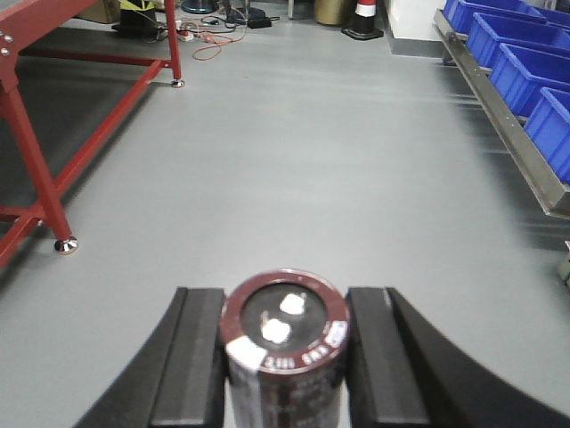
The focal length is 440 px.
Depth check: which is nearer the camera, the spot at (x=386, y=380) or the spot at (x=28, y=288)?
The spot at (x=386, y=380) is closer to the camera.
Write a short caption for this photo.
Gripper holding a dark, shiny round object above a grey floor
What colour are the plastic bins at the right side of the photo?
Blue
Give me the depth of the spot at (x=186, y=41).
Its depth is about 9.9 feet.
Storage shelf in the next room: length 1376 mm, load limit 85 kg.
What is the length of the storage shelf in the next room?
The storage shelf is 1376 mm long.
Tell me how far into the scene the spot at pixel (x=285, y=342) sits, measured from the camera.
About 0.3 feet from the camera.
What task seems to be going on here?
Carrying a held object across a workspace
